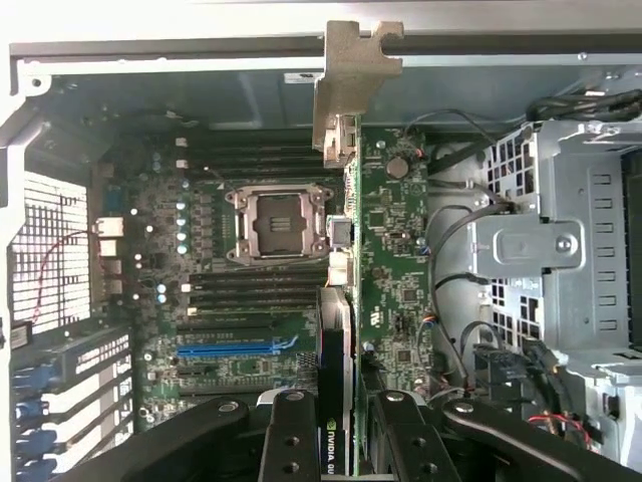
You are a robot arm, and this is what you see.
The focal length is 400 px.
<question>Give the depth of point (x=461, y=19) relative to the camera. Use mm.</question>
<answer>~243 mm.</answer>
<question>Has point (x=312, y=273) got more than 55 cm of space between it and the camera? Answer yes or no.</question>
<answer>No.</answer>
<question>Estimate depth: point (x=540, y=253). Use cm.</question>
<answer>~30.3 cm.</answer>
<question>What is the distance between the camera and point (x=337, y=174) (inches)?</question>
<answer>~14.8 in.</answer>
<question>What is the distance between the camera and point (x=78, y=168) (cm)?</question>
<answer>~31.4 cm.</answer>
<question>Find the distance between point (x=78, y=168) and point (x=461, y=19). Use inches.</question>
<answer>~11.9 in.</answer>
